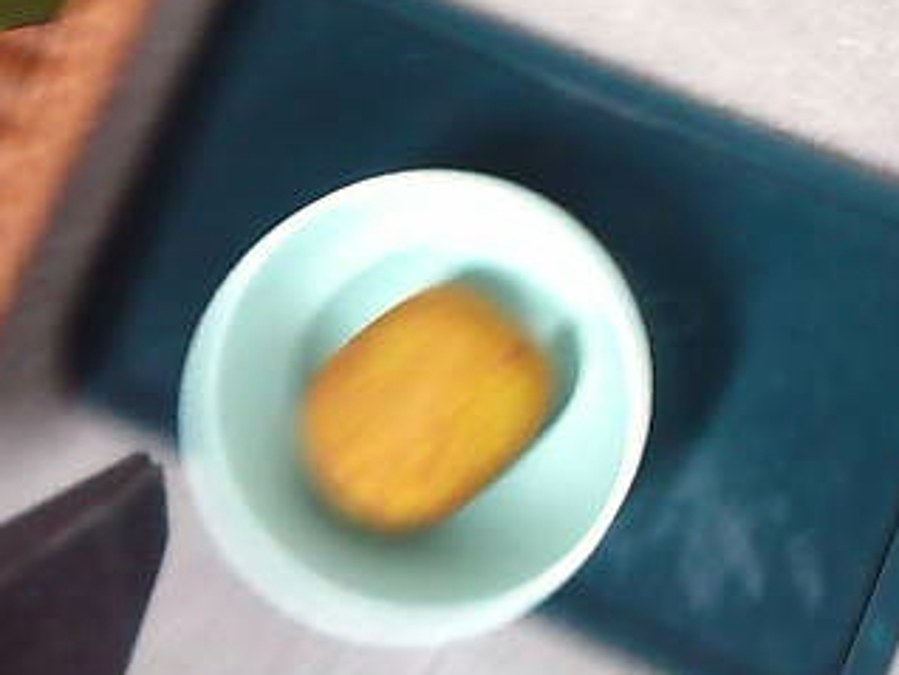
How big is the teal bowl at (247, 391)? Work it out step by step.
Physical span ≈ 12.9 cm
Edge pixels: (242, 581), (590, 233)
Span in the image = √((590 − 242)² + (581 − 233)²) = 492 px
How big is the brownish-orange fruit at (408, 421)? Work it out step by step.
Physical span ≈ 7.3 cm
Edge pixels: (321, 496), (522, 324)
Span in the image = √((522 − 321)² + (496 − 324)²) = 265 px
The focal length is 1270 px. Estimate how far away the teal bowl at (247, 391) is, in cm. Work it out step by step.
Distance from the camera = focal length × physical span ÷ span in the image = 1270 × 12.9 ÷ 492 = 33.3 cm
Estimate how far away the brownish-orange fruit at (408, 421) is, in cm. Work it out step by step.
Distance from the camera = focal length × physical span ÷ span in the image = 1270 × 7.3 ÷ 265 = 35.0 cm
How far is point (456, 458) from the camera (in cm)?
34.6
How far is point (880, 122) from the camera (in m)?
0.39
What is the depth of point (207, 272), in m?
0.40
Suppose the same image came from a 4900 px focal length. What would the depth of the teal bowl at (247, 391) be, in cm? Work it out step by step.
Distance from the camera = focal length × physical span ÷ span in the image = 4900 × 12.9 ÷ 492 = 128.5 cm
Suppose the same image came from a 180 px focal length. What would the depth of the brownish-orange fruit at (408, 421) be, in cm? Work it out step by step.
Distance from the camera = focal length × physical span ÷ span in the image = 180 × 7.3 ÷ 265 = 5.0 cm
